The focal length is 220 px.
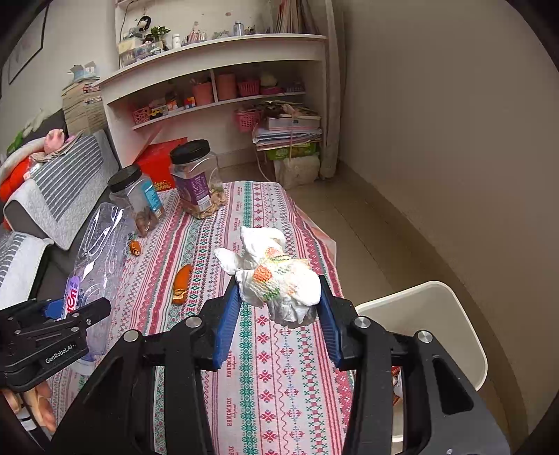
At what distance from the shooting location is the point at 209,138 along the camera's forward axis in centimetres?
121.1

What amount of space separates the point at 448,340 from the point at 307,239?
1.174 ft

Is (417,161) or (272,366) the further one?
(417,161)

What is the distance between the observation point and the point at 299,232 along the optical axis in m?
0.440

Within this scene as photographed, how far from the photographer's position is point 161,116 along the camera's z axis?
916 mm

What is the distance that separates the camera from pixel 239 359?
25.4 centimetres

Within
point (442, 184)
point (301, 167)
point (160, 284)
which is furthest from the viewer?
point (301, 167)

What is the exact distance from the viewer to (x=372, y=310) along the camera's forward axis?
0.302 m

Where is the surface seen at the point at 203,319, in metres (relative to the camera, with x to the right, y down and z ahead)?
(-0.031, 0.037, 0.079)

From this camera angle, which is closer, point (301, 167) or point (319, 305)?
point (319, 305)

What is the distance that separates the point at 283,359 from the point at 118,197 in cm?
47.1

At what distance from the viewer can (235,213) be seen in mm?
496

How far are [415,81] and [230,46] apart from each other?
27.27 inches

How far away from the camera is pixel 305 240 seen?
42.4cm

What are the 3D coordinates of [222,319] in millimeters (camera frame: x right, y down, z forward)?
(-23, 36, 79)

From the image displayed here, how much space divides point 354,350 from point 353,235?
0.779m

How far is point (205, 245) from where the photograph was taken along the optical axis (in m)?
0.429

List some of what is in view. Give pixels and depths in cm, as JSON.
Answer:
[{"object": "crumpled white paper tissue", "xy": [275, 277], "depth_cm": 10.4}, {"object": "white trash bin", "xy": [429, 322], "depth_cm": 32.3}]
